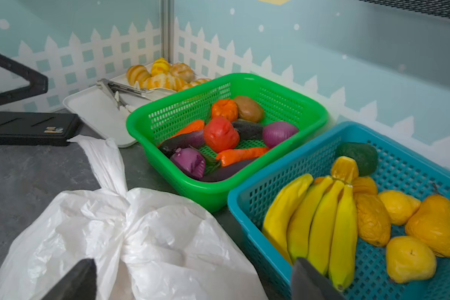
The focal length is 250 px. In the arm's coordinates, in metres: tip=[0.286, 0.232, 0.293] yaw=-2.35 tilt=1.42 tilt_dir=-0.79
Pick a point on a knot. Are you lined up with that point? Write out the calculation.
Knot: at (126, 207)
Spot straight below the gripper: below the picture
Gap right in the picture ≈ -0.054 m
Gap up in the picture ≈ 0.119 m
Picture right, in the arm's axes = (cos(yaw), sin(yaw)) = (cos(-2.35), sin(-2.35)) = (-0.703, -0.711)
Picture up, in the arm's axes = (-sin(yaw), cos(yaw)) = (0.711, -0.703)
Move = gap right × picture right + gap up × picture up = -0.054 × (-0.703, -0.711) + 0.119 × (0.711, -0.703) = (0.123, -0.045) m
New position = tip + move = (0.286, 0.232) + (0.123, -0.045) = (0.409, 0.187) m
Length of the move = √(0.123² + (-0.045)²) = 0.131 m
Lined up (within 0.02 m)? 0.131 ≥ 0.02, so no
